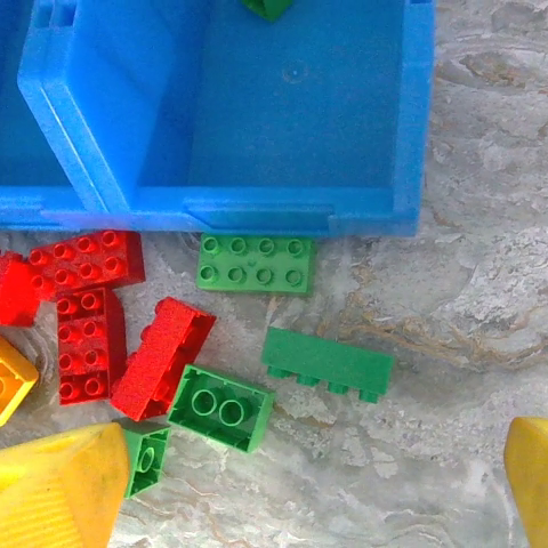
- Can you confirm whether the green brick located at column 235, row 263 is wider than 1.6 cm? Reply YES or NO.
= YES
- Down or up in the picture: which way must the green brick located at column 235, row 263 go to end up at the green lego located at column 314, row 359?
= down
